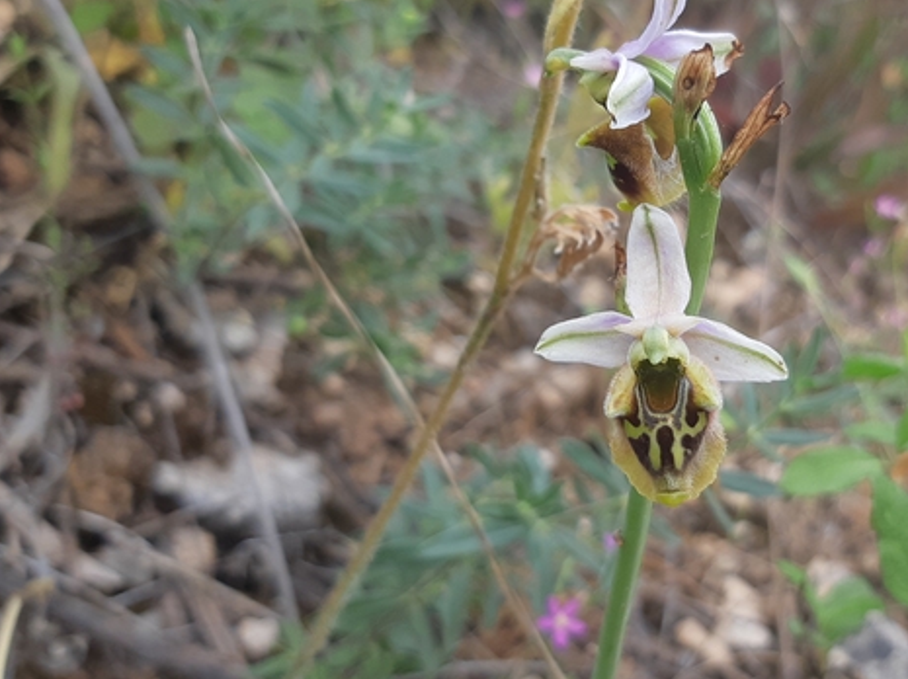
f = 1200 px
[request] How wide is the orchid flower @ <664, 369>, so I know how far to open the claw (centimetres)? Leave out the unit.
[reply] 2.6
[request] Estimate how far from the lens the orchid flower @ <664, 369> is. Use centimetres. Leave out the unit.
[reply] 13.1
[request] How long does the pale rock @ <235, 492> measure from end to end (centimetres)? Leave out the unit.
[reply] 3.3
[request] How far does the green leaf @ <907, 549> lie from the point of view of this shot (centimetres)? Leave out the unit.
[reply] 17.0
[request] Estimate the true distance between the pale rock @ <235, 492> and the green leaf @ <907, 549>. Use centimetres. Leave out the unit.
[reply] 12.5
